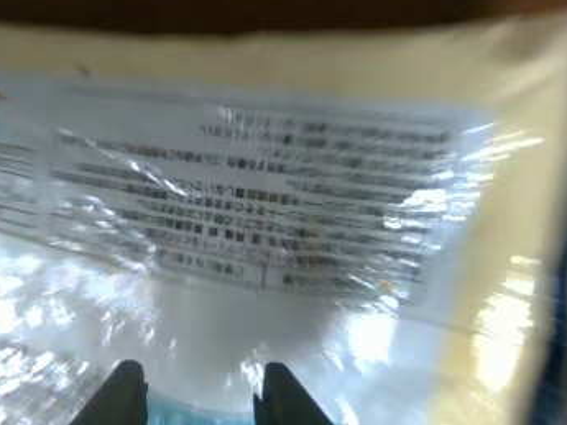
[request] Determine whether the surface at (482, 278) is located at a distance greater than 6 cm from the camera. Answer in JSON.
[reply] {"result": true}
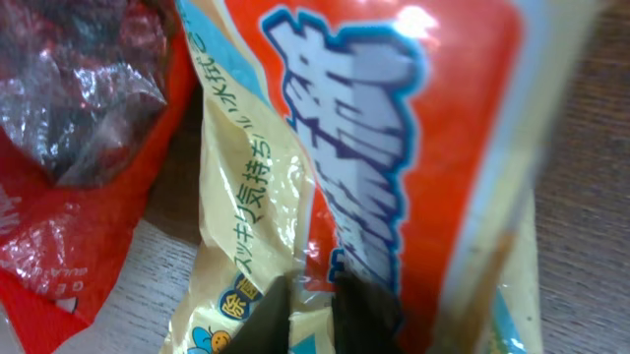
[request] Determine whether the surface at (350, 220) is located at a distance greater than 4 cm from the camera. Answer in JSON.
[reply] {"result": true}
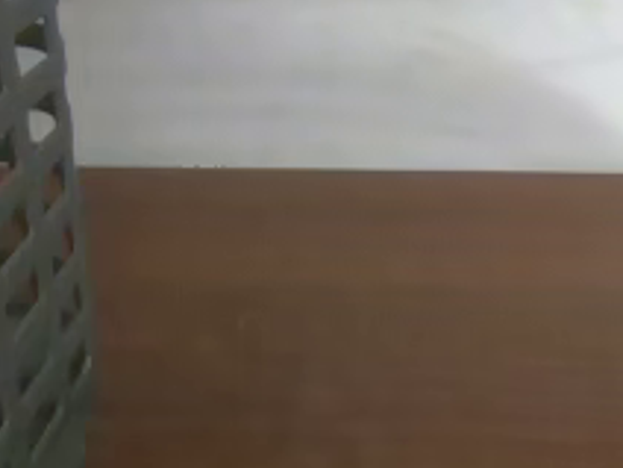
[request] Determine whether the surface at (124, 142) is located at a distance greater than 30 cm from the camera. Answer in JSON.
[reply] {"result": true}
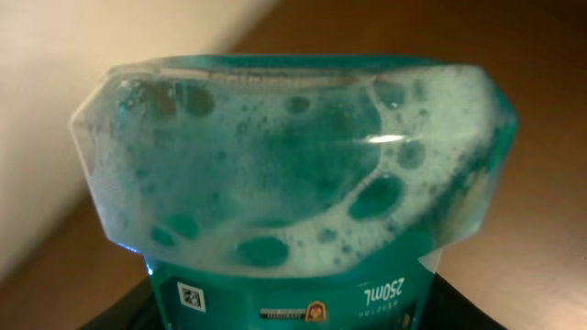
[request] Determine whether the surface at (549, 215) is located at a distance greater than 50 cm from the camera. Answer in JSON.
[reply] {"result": false}
